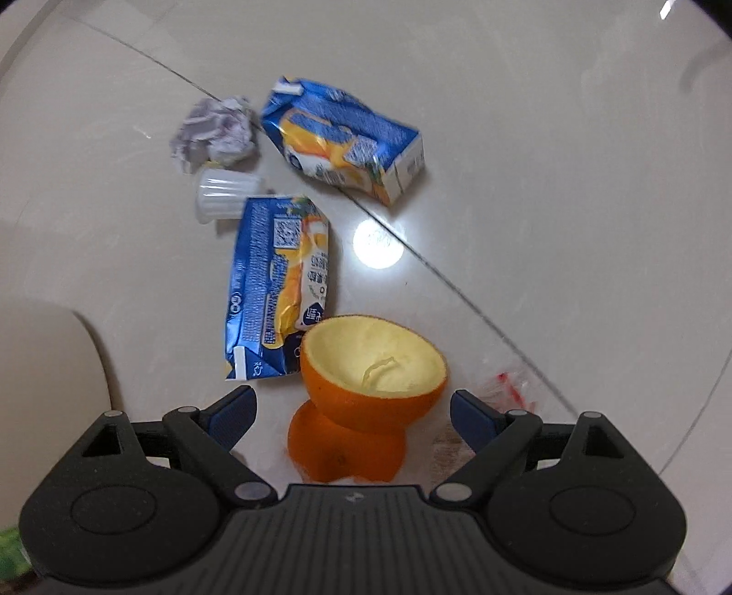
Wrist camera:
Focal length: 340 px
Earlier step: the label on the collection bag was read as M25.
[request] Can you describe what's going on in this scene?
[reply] A black two-fingered gripper is open above a pale tiled floor with litter scattered on it. There are two blue and orange cartons, some orange peel, a small white plastic cup, a crumpled whitish piece and a clear crinkled wrapper with some red on it. A rounded white object is partly visible at the left edge.
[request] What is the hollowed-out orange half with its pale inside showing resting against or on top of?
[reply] It is resting on another orange piece of peel that sits just below it in the picture.
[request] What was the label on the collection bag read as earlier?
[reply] M25
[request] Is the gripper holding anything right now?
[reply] No, its jaws are open and nothing is clearly gripped, though orange peel lies between them.
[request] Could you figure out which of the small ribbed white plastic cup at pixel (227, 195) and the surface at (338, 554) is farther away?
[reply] The small ribbed white plastic cup at pixel (227, 195)
